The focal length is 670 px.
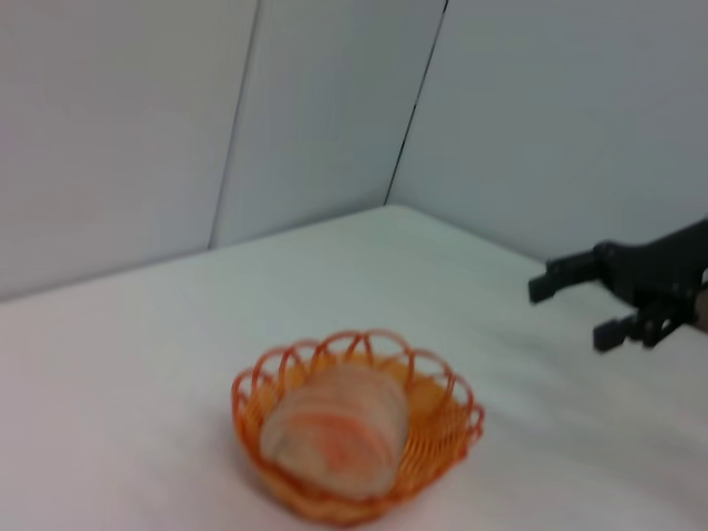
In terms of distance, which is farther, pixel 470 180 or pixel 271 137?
pixel 470 180

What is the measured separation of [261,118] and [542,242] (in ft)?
1.405

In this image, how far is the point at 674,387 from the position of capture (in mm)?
629

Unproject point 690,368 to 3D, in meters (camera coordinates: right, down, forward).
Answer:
(0.346, 0.101, 0.685)

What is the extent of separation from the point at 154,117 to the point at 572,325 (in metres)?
0.459

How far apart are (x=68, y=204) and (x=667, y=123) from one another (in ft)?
2.092

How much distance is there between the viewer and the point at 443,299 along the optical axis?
67.3cm

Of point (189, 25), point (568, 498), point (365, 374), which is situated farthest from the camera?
point (189, 25)

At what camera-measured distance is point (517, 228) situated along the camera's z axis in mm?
882

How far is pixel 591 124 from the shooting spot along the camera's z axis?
806 mm

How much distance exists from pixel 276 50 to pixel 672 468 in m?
0.459

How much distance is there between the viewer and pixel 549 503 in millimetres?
415

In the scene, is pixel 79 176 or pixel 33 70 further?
pixel 79 176

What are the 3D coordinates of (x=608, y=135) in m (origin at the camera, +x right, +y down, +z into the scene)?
(0.308, -0.157, 0.798)

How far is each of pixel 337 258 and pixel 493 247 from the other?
0.897 ft

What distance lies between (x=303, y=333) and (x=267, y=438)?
7.65 inches

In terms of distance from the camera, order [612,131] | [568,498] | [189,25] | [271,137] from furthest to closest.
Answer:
1. [612,131]
2. [271,137]
3. [189,25]
4. [568,498]

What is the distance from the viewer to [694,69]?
739 millimetres

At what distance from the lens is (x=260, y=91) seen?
595 millimetres

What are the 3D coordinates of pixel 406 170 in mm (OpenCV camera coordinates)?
(84, -138, 944)

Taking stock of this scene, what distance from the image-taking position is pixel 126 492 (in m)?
0.332

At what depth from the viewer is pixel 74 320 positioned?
459 millimetres

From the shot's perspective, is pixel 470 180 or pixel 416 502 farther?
pixel 470 180
